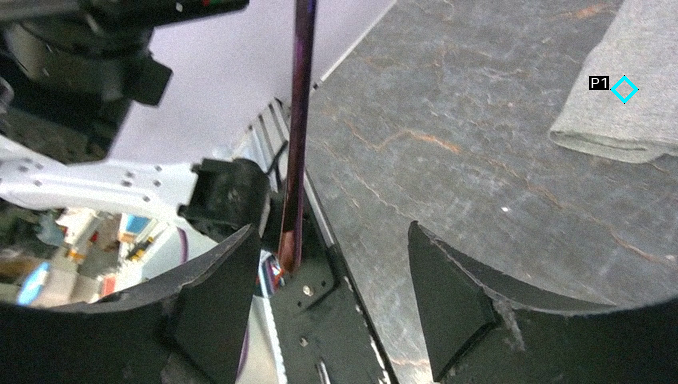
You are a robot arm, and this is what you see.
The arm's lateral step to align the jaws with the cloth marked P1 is 8.2 inches to the right.
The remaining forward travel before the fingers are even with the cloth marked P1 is 5.2 inches.
